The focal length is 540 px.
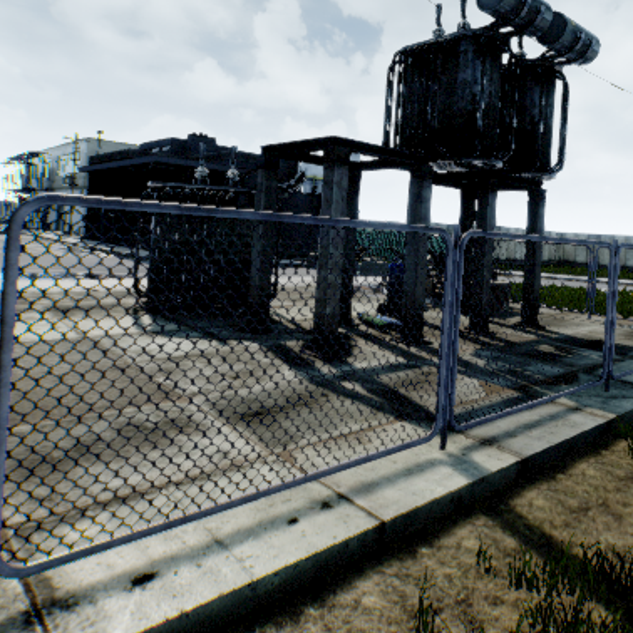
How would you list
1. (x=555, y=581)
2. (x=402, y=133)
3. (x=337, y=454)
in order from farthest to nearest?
(x=402, y=133) > (x=337, y=454) > (x=555, y=581)

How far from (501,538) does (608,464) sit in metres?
2.12

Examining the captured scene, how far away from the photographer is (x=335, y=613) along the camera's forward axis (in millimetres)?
3499

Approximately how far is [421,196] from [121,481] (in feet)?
23.7

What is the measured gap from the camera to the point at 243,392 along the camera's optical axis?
7.07 m

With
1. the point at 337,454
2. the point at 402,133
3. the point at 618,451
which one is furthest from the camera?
the point at 402,133

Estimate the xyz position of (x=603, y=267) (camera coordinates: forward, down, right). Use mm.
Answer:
(47716, -4711, 27289)

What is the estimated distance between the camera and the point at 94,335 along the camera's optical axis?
1002 centimetres

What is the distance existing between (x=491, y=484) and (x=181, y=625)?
9.37 ft

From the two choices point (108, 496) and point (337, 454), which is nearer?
point (108, 496)

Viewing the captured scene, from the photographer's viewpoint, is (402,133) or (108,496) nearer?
(108,496)

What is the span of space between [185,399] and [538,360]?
610 centimetres

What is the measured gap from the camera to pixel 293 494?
14.8 ft

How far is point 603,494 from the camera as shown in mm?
4950

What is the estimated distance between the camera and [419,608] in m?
3.19

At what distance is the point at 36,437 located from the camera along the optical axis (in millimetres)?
5537

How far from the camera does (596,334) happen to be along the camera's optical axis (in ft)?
41.0

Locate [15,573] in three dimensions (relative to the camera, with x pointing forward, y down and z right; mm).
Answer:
(3279, 1292, -1532)

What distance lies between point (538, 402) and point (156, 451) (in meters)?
4.25

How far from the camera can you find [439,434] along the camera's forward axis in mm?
5830

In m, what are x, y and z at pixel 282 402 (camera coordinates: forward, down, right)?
(6.72, 0.96, -0.36)

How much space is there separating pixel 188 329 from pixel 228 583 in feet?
25.7

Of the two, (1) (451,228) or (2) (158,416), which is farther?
(1) (451,228)
